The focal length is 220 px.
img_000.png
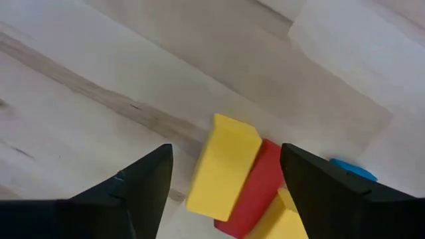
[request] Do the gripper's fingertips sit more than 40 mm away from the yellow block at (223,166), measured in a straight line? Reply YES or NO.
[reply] NO
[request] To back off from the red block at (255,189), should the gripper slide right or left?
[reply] Left
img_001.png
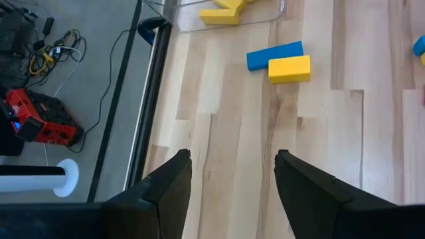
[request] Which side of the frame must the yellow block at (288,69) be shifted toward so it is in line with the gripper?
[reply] Left
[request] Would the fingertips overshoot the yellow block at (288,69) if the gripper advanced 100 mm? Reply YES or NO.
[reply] NO
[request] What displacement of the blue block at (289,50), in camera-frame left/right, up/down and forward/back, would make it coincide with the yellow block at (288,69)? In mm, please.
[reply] 9 mm left / 36 mm down / 21 mm back
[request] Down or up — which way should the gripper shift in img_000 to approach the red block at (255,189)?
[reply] Down
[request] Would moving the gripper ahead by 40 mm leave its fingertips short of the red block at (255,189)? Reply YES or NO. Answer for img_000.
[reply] NO
